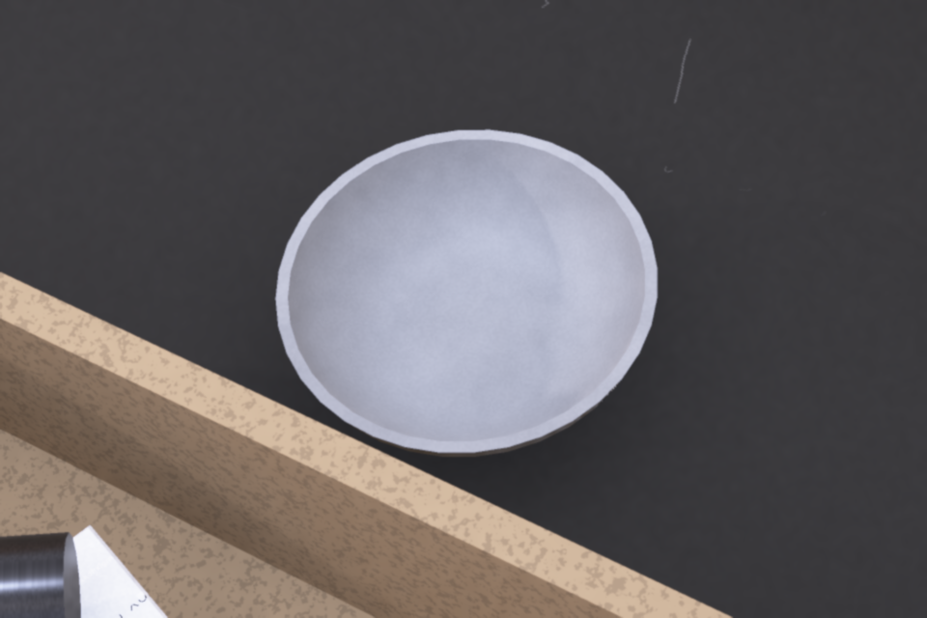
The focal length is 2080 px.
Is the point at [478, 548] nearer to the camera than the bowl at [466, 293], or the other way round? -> The point at [478, 548] is the nearer one.
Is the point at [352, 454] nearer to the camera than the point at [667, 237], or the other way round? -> The point at [352, 454] is the nearer one.
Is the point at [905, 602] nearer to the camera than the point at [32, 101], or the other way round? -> The point at [905, 602] is the nearer one.
